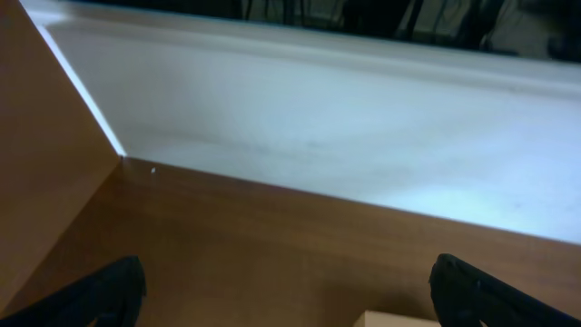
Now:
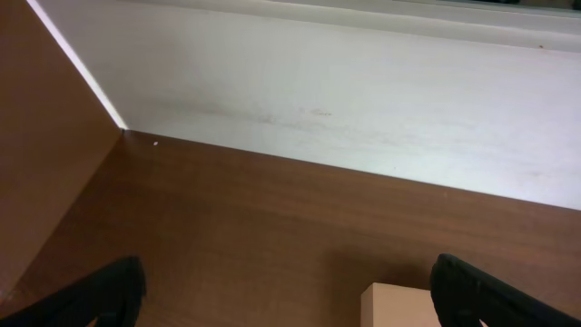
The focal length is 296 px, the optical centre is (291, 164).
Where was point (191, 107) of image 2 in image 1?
[190, 136]
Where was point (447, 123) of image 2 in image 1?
[433, 156]
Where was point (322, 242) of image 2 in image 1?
[315, 270]
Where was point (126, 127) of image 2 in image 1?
[125, 154]
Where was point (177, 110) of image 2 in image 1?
[176, 138]
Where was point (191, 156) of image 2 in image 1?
[187, 183]
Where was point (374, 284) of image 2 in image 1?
[366, 312]
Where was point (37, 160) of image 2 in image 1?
[36, 185]
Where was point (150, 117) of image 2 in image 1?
[149, 145]
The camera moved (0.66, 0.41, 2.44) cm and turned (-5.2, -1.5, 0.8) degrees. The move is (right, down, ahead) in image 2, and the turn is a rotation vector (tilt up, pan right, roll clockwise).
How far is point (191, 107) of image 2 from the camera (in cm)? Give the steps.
Same point in image 1: (190, 136)
Lens distortion: small
Corrected for the turn = (190, 136) rotated by (5.2, 1.5, -0.8) degrees = (197, 110)
Parallax in x = 197 - 191 = 6 px, too small to triangulate
Depth ≈ 67.3 cm
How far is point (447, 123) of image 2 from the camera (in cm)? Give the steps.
Same point in image 1: (433, 156)
Lens distortion: small
Corrected for the turn = (433, 156) rotated by (5.2, 1.5, -0.8) degrees = (443, 127)
Parallax in x = 443 - 447 = -4 px, too small to triangulate
Depth ≈ 54.7 cm
